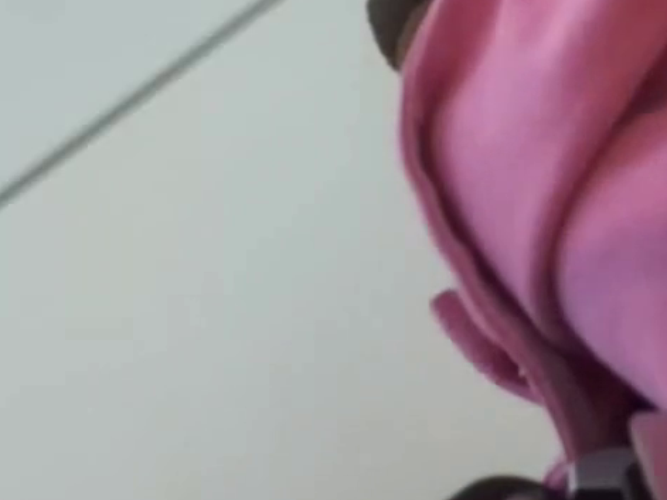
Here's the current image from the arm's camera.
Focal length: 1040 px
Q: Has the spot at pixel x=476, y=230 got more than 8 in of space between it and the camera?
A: no
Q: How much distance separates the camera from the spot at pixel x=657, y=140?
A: Depth: 11.8 cm.
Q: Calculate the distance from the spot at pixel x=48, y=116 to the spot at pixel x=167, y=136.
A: Roughly 7.8 cm in a straight line.
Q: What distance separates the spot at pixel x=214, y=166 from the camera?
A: Close to 76.8 cm.
